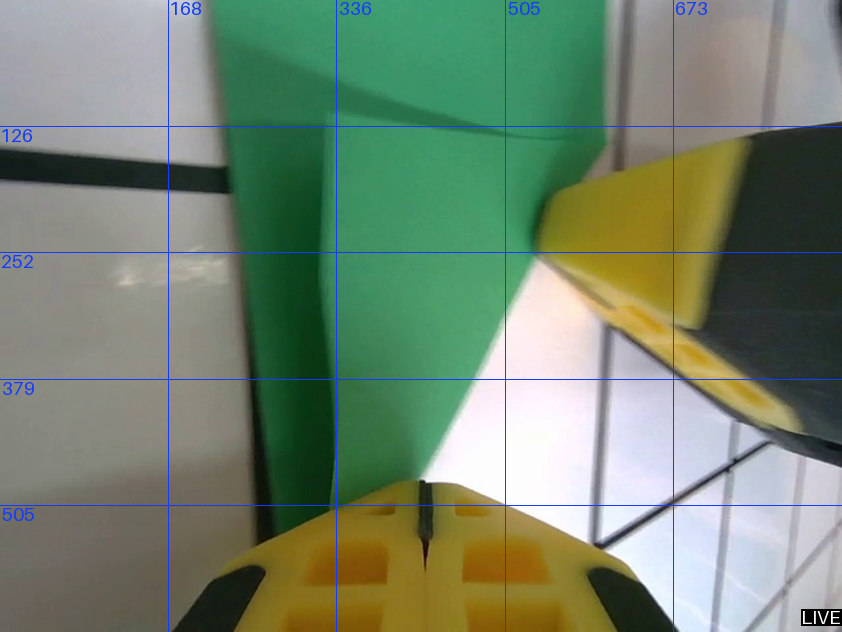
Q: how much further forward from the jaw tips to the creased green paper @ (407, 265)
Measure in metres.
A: To be level with the creased green paper @ (407, 265), the gripper must still advance 0.023 metres.
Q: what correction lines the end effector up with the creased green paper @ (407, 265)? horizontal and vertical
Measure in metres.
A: Getting the TCP in line with the creased green paper @ (407, 265) takes 0.004 metres left and 0.038 metres up.
